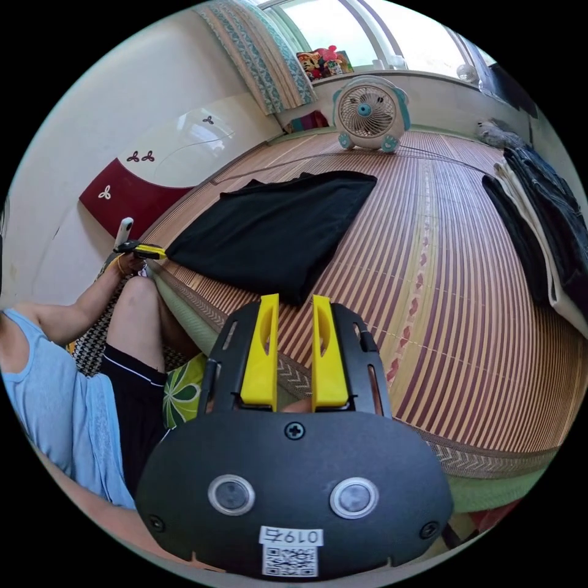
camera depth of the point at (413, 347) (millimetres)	238
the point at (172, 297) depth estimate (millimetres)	678
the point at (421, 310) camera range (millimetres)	263
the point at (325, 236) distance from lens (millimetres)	429
